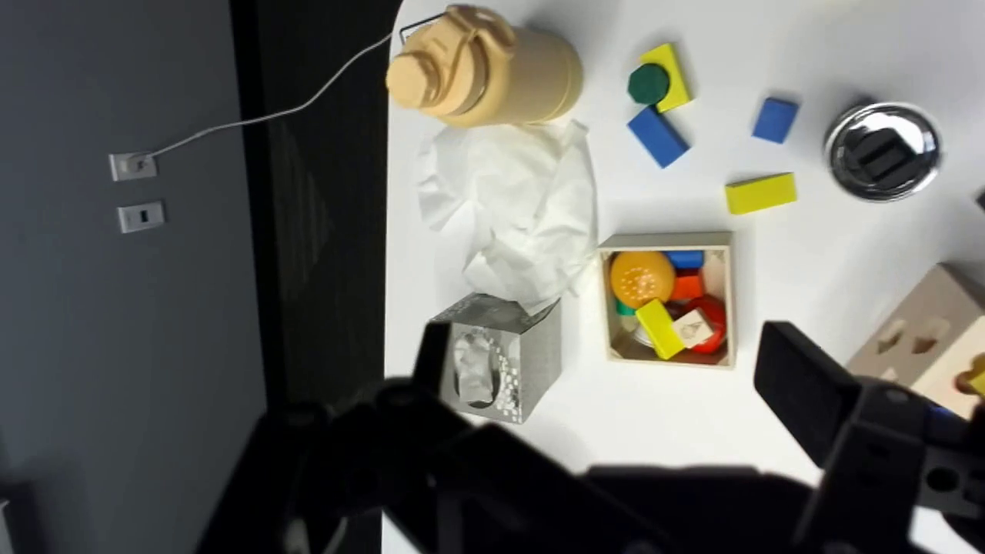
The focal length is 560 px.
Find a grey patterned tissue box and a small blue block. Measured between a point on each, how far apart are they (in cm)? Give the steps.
Grey patterned tissue box: at (501, 372), depth ~ 60.4 cm
Small blue block: at (651, 128), depth ~ 57.9 cm
Gap across the image ~ 29.7 cm
Depth gap = 60.4 - 57.9 = 2.5 cm
Total distance = sqrt(gap across the image**2 + depth gap**2) = sqrt(29.7**2 + 2.5**2) = 29.8 cm
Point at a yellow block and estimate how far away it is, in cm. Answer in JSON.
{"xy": [754, 195], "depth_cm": 55.8}
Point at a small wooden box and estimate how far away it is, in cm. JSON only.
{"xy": [627, 348], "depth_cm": 63.1}
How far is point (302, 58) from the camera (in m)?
1.621
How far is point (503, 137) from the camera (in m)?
0.651
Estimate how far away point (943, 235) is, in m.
0.510
